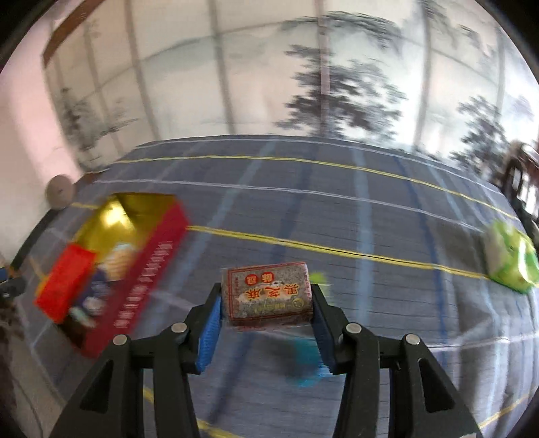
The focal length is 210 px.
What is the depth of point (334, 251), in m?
0.234
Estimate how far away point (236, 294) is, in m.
0.104
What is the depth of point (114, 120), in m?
1.022
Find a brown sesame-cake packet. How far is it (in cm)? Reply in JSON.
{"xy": [268, 295], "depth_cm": 10.3}
